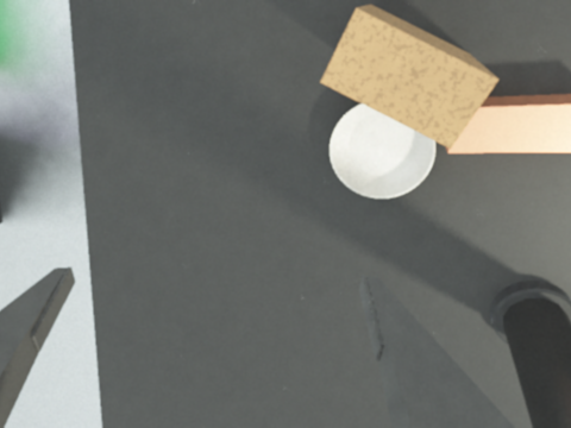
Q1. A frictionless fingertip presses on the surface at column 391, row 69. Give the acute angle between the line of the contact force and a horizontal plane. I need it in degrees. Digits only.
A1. 90

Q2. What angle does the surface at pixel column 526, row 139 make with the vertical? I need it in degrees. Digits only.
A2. 90

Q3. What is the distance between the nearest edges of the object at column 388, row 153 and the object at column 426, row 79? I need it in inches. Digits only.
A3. 0.4

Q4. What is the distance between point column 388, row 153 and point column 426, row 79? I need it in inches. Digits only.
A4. 7.6

